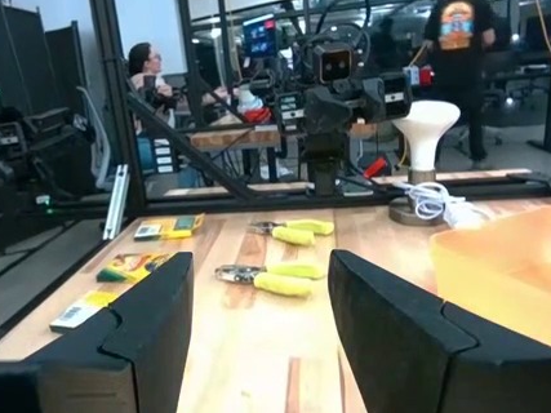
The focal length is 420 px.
tool tip to the pliers at (284, 278) (m): 0.388
